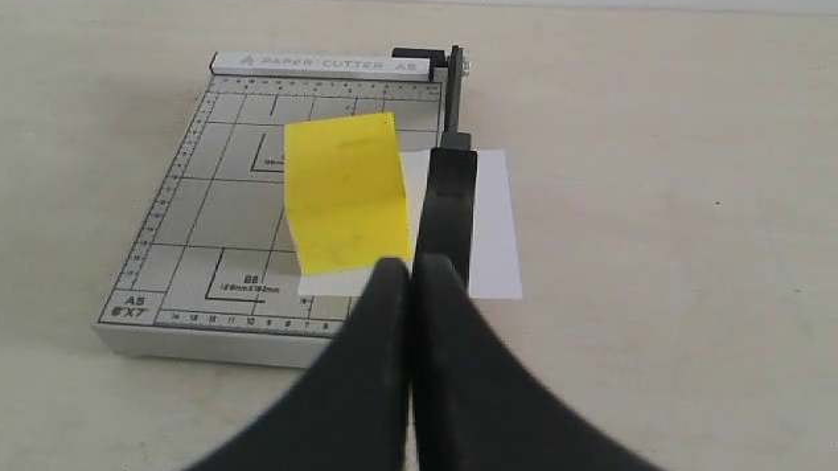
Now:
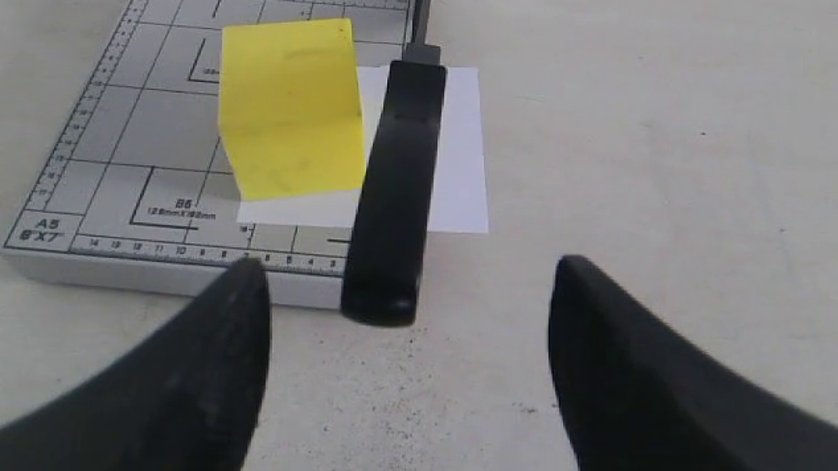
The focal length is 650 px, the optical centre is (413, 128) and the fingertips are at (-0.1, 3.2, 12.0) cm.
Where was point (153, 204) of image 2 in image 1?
[225, 281]
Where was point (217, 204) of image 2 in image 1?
[280, 279]
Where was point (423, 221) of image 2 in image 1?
[465, 287]
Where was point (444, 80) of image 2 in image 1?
[476, 162]
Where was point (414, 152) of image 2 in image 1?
[454, 226]
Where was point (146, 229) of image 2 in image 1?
[219, 303]
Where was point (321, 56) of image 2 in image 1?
[369, 145]
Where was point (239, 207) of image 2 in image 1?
[300, 281]
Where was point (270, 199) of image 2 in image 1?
[326, 273]
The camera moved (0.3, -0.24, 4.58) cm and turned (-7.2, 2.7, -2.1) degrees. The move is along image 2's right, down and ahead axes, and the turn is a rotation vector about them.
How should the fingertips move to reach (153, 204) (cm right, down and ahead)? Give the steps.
Same point in image 1: (225, 281)
Lens distortion: small
Without the rotation = (225, 281) rotated by (7.2, -2.7, 2.1) degrees = (192, 191)
Shift in x = 192 − 153 = 39 px
Pixels from centre = 192 − 413 = -221 px
Depth = (focal length × move right − pixels from centre × move ahead) / shift = (650 × 0.3 − (-221) × 4.58) / 39 = (195 − (-1012.18)) / 39 = 1207.18 / 39 = 31.0 cm
Right of the camera = (x − centre x) × depth / focal length = (153 − 413) × 31.0 / 650 = -12.4 cm
Down from the camera = (y − centre y) × depth / focal length = (204 − 128) × 31.0 / 650 = 3.6 cm
Offset = (right, down, depth) − fingertips = (-12.4, 3.6, 31.0) − (-0.1, 3.2, 12.0) = (-12.3, 0.4, 19.0) cm
Between the fingers? no
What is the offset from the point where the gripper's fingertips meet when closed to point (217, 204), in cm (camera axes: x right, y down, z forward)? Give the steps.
Same point in image 1: (280, 279)
Lens distortion: small
Without the rotation = (280, 279) rotated by (7.2, -2.7, 2.1) degrees = (247, 191)
Shift in x = 247 − 217 = 30 px
Pixels from centre = 247 − 413 = -166 px
Depth = (focal length × move right − pixels from centre × move ahead) / shift = (650 × 0.3 − (-166) × 4.58) / 30 = (195 − (-760.28)) / 30 = 955.28 / 30 = 31.8 cm
Right of the camera = (x − centre x) × depth / focal length = (217 − 413) × 31.8 / 650 = -9.6 cm
Down from the camera = (y − centre y) × depth / focal length = (204 − 128) × 31.8 / 650 = 3.7 cm
Offset = (right, down, depth) − fingertips = (-9.6, 3.7, 31.8) − (-0.1, 3.2, 12.0) = (-9.5, 0.5, 19.8) cm
Between the fingers? no
